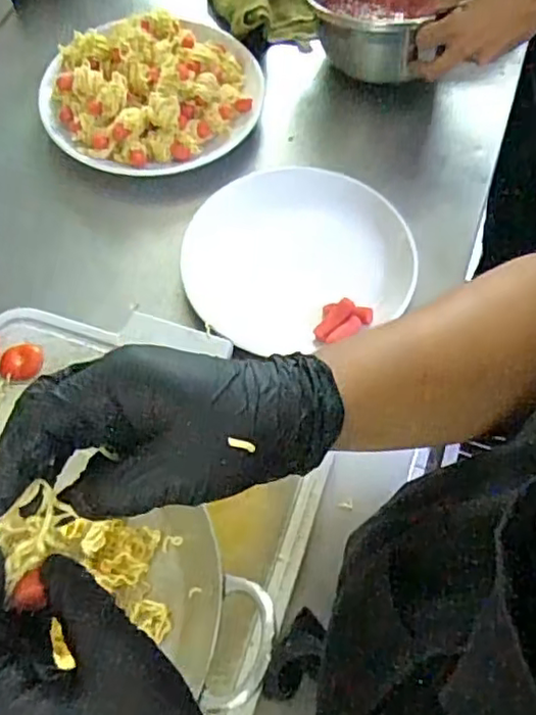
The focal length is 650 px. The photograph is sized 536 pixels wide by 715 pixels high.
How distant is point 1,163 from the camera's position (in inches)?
29.76

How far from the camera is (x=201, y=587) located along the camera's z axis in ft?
1.560

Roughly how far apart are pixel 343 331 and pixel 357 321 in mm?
17

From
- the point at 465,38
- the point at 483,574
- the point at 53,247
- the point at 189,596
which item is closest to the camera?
the point at 483,574

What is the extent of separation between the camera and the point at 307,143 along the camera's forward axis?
2.519 feet

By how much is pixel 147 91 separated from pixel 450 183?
36.5 centimetres

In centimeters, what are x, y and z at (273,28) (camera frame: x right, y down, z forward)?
(0.6, -43.4, 86.6)

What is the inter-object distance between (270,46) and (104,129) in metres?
0.273

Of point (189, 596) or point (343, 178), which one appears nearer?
point (189, 596)

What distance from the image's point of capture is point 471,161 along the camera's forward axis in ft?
2.475

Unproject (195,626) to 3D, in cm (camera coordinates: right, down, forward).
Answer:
(-5.3, 19.5, 46.7)

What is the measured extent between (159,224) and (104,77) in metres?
0.190

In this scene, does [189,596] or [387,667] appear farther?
[189,596]

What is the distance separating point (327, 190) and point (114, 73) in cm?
28.0

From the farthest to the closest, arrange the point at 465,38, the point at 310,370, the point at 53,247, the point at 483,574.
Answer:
the point at 53,247, the point at 465,38, the point at 483,574, the point at 310,370

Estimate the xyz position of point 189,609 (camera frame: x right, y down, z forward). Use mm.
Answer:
(-58, 186, 476)

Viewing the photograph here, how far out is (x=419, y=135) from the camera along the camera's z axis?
0.769 metres

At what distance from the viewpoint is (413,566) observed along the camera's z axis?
0.341m

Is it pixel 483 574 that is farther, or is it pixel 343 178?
pixel 343 178

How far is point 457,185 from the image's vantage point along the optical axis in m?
0.750

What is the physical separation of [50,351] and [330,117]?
435mm

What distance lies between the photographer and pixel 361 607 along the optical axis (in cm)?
35.8

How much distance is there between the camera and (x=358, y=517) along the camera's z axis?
1.839 feet
